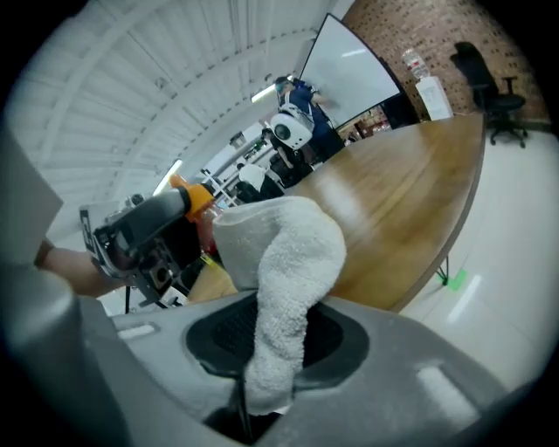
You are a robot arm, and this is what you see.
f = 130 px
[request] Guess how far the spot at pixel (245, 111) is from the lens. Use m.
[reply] Approximately 2.96 metres.
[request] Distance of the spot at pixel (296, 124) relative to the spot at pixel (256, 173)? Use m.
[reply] Approximately 1.47 metres.
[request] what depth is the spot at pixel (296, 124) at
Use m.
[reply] Approximately 1.06 metres.
